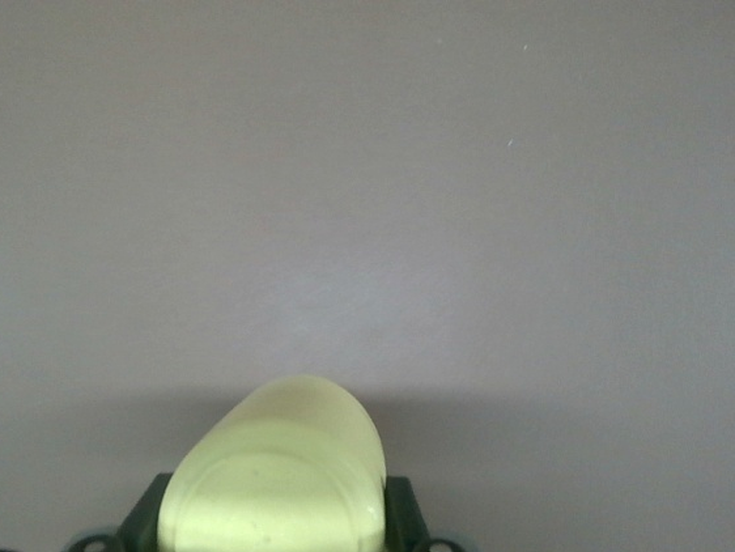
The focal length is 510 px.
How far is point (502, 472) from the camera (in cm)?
24.5
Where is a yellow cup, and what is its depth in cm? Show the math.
Pixel: (271, 530)
Opposite edges: (162, 501), (382, 501)
Size in pixels = 382 - 162 = 220 px
Actual size ≈ 5.4 cm
Depth = focal length * actual size / size in pixels = 510 * 5.4 / 220 = 12.5 cm
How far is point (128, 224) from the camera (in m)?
0.264
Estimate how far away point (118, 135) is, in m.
0.269
